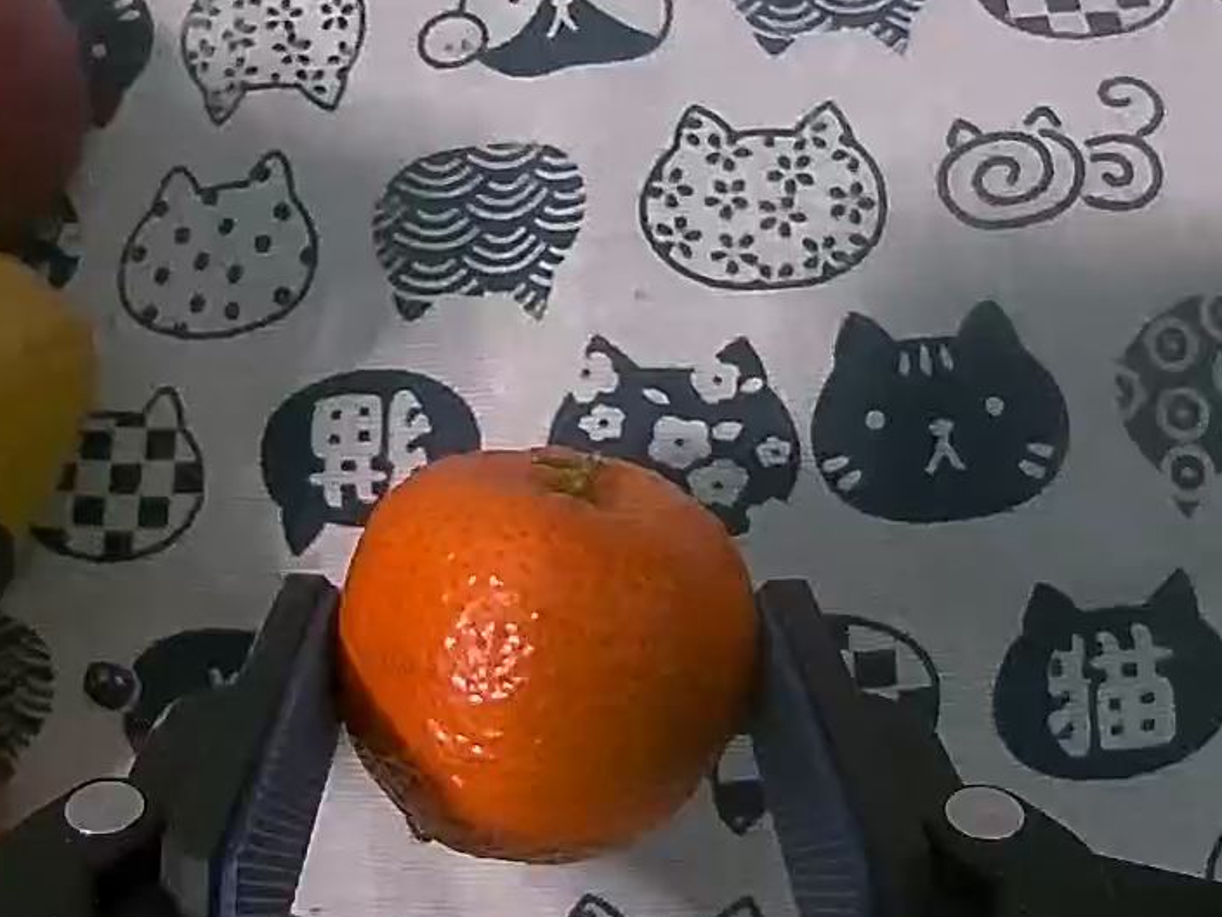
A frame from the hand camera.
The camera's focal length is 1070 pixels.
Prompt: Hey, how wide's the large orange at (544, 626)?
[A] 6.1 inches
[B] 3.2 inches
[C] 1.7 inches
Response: C

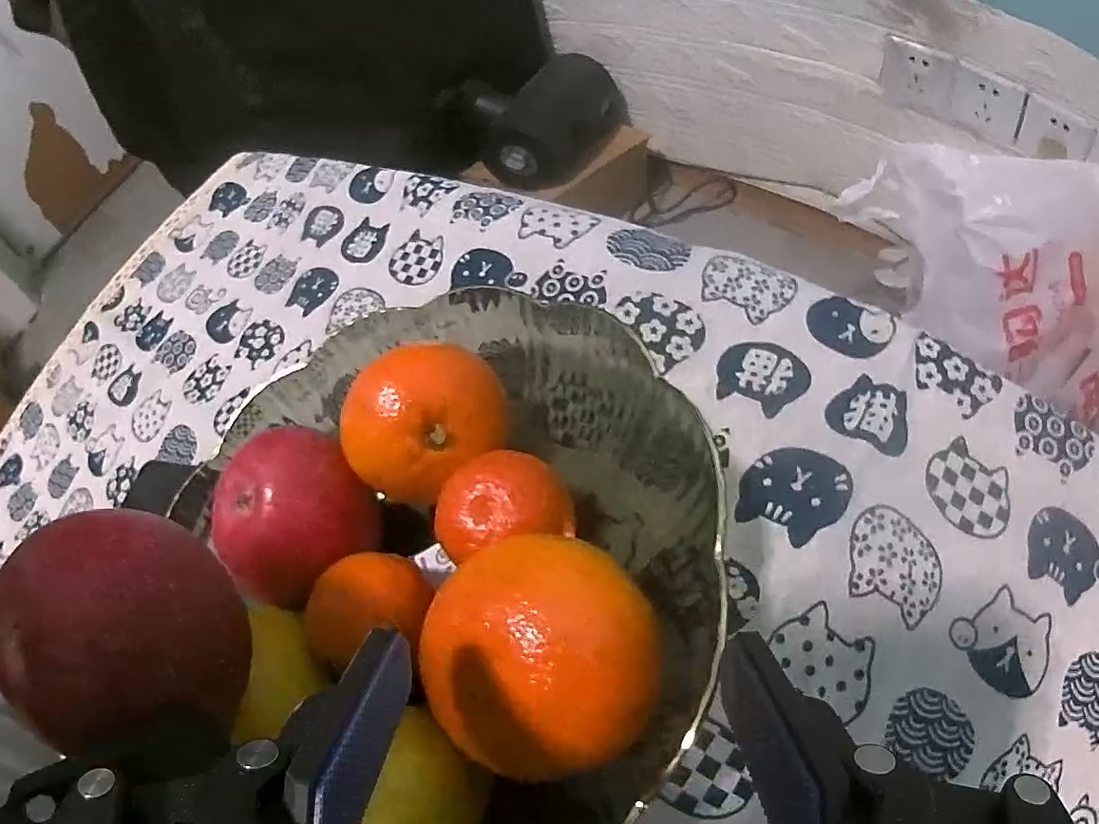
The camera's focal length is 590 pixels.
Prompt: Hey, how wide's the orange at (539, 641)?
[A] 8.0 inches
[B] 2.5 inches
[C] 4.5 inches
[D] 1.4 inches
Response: B

